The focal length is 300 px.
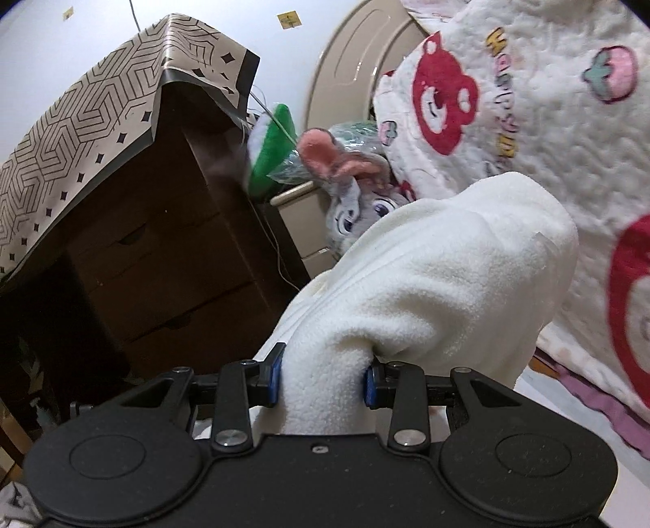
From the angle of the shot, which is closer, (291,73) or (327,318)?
(327,318)

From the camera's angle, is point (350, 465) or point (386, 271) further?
point (386, 271)

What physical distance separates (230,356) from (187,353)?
92 mm

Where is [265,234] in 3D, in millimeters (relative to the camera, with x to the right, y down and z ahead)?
(-130, -123, 738)

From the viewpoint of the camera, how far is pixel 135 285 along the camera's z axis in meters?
0.509

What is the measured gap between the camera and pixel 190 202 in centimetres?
47.4

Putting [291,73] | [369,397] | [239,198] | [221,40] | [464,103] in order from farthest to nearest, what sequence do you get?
[291,73] > [239,198] > [464,103] > [221,40] > [369,397]

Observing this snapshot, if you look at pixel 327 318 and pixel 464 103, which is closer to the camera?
pixel 327 318

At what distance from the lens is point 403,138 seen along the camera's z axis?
619 millimetres

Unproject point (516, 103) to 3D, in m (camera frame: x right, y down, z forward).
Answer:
(0.254, -0.230, 0.278)

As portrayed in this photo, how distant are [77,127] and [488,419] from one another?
0.562 meters

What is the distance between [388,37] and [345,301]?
46.08 inches

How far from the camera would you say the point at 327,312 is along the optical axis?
11.3cm

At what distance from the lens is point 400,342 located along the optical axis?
0.105 metres

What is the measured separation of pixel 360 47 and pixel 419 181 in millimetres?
675

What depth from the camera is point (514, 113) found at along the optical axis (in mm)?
292

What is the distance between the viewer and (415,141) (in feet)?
1.943

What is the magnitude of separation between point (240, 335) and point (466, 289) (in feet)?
1.694

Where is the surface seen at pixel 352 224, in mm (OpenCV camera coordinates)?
(69, -120, 608)

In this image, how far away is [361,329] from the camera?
105 mm

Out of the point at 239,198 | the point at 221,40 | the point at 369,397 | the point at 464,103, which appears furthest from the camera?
the point at 239,198

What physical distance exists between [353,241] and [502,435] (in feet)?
1.859

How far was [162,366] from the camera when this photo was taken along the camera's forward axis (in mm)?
568
